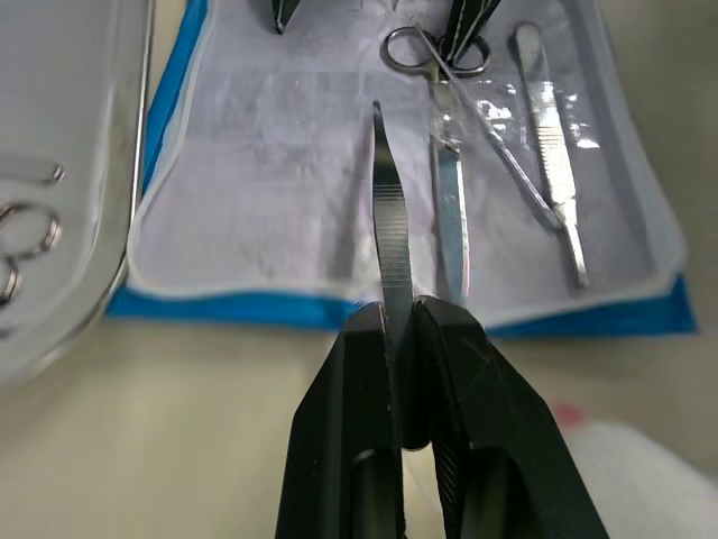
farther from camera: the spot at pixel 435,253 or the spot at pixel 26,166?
In terms of distance to the camera, between the spot at pixel 435,253 and the spot at pixel 26,166 the larger belongs to the spot at pixel 26,166.
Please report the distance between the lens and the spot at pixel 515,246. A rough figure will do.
The spot at pixel 515,246 is at a depth of 138 mm.
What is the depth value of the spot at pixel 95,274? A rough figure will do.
The distance from the camera to the spot at pixel 95,274 is 141 mm.
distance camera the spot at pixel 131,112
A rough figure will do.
The range from the camera to the spot at pixel 131,112 is 172 mm.
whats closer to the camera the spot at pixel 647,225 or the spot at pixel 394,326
Between the spot at pixel 647,225 and the spot at pixel 394,326, the one more in the foreground is the spot at pixel 394,326.
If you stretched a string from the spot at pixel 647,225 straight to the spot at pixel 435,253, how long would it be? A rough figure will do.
The straight-line distance between the spot at pixel 647,225 and the spot at pixel 435,253 is 70 mm.
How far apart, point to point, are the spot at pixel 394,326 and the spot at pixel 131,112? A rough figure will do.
A straight line from the spot at pixel 394,326 to the spot at pixel 131,112 would be 145 mm long.
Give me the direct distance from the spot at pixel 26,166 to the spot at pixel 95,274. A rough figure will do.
From the spot at pixel 26,166 to the spot at pixel 95,274 it is 73 mm.
